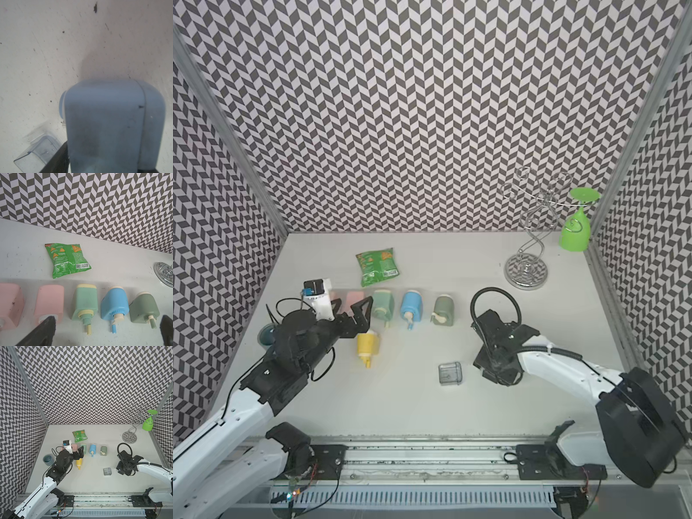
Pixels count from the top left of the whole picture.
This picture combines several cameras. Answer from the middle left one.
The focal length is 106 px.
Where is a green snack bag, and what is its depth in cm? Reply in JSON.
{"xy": [65, 259], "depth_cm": 36.2}
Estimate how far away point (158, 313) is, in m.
0.300
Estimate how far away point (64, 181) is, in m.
0.403
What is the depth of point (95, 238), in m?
0.598
